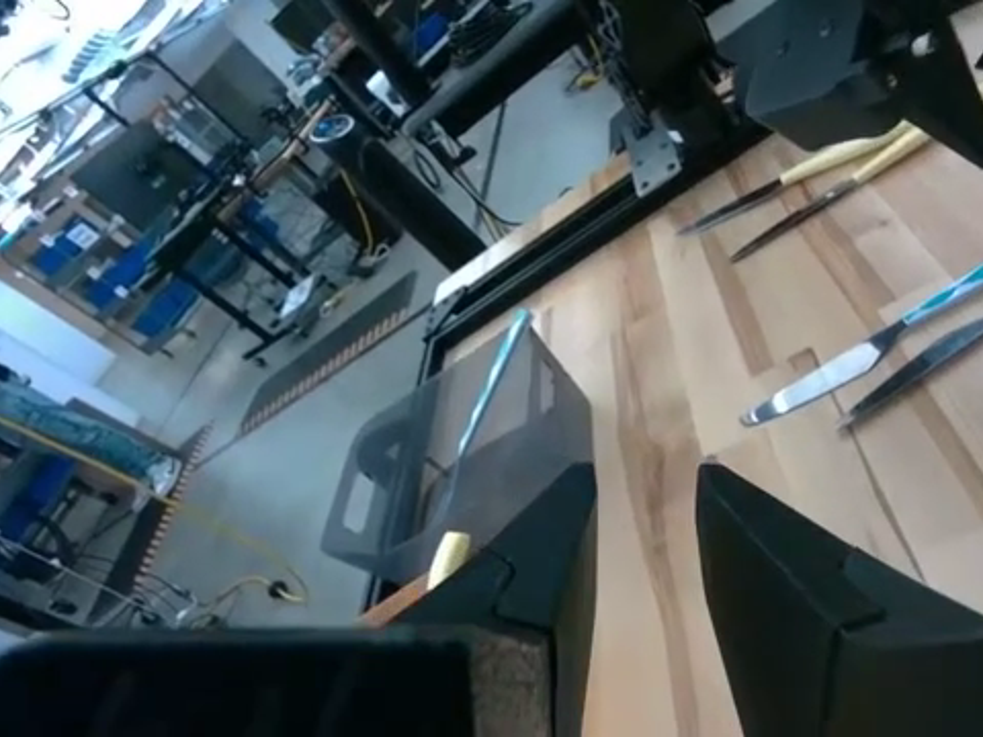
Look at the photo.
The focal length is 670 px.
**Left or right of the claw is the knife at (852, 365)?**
right

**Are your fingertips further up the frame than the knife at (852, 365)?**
no

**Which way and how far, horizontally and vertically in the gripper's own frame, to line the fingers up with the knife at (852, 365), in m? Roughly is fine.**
0.15 right / 0.07 down

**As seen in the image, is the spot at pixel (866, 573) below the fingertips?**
yes

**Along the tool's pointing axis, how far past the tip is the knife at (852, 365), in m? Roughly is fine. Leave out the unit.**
0.27

